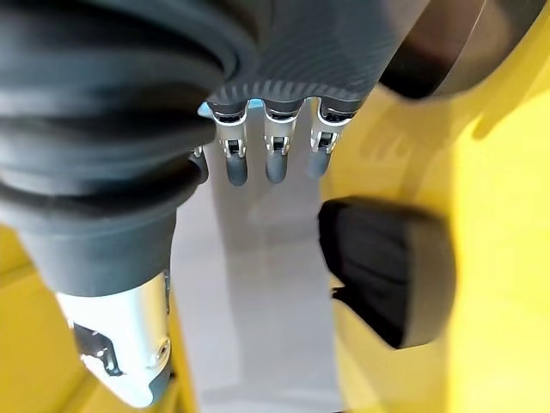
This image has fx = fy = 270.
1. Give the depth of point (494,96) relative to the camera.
194 millimeters
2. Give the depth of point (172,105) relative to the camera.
57 millimeters
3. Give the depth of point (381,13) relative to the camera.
65 millimeters
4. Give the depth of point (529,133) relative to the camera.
178 millimeters
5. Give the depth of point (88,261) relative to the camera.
67 millimeters
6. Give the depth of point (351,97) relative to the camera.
102 millimeters
